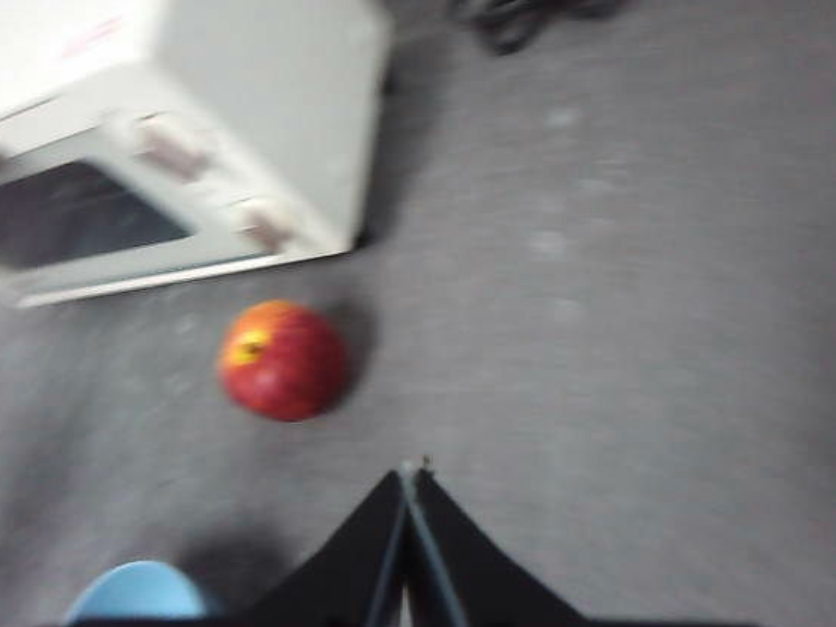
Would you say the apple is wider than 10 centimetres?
no
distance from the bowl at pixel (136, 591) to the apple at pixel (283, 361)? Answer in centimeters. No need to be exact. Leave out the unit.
17
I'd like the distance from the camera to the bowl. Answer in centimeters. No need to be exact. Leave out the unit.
41
